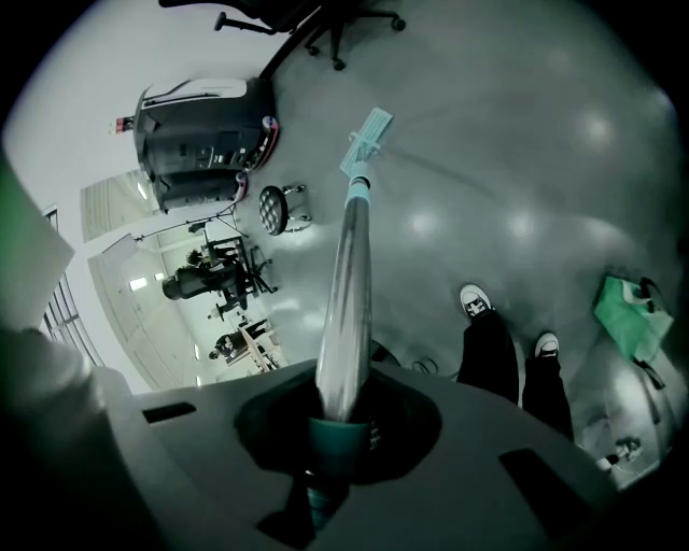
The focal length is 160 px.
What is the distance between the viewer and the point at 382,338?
1022 mm

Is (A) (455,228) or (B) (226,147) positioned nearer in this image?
(A) (455,228)

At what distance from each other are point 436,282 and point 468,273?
0.147 metres

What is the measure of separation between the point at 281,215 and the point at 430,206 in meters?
0.828

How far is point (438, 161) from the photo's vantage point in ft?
1.667

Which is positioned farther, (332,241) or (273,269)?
(273,269)

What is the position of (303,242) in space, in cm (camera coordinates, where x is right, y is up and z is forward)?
(-32.7, 26.5, 124.2)

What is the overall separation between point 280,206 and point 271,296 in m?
1.598

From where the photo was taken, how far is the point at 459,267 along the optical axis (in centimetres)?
59.6

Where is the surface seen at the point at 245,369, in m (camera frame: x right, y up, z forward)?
(-4.245, -4.033, 5.804)

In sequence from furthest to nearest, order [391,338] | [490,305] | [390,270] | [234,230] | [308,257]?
[234,230], [308,257], [391,338], [390,270], [490,305]

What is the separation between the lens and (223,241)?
213.8 cm

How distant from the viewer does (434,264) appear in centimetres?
66.4

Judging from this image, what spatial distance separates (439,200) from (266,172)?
1488mm

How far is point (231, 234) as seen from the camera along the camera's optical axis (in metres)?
2.564

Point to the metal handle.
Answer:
(348, 290)

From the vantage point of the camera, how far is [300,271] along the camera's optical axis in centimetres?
141.2

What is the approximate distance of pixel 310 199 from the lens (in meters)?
1.031
